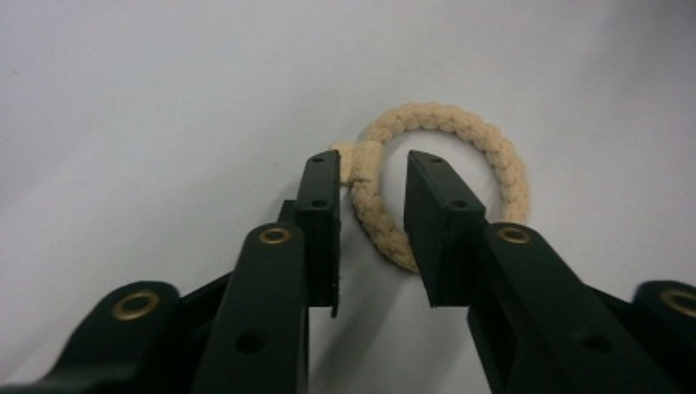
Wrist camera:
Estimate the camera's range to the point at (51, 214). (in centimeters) about 11.0 cm
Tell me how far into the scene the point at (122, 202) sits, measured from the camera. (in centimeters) about 11.2 cm
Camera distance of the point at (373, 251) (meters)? about 0.108 m
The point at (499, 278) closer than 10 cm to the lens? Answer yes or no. yes
